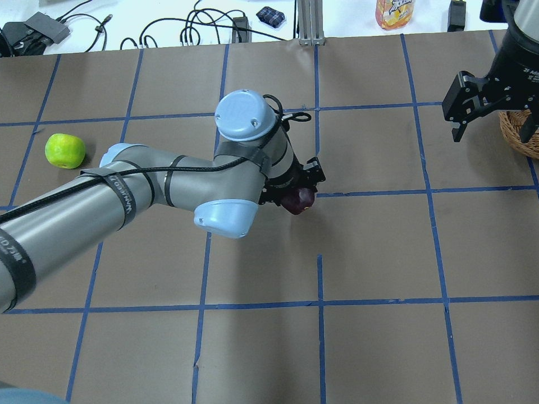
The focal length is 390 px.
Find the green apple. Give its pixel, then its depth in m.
(67, 151), 0.900 m
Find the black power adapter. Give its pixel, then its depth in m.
(242, 31), 1.177 m
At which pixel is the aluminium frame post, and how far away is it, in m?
(310, 12), 0.973 m
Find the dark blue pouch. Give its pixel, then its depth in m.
(272, 17), 1.206 m
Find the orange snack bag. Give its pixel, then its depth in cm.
(389, 14), 114.8 cm
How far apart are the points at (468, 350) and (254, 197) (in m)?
0.515
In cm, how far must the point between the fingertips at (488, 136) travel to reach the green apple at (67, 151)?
87.9
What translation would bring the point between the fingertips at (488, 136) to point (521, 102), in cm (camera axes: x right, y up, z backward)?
0.6, 2.8, 7.5
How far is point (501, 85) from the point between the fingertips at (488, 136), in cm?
10.8
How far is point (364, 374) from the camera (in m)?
0.724
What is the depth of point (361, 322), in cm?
76.5
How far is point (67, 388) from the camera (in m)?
0.744
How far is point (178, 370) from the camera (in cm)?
74.7
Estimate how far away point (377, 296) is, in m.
0.787
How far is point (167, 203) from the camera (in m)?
0.545
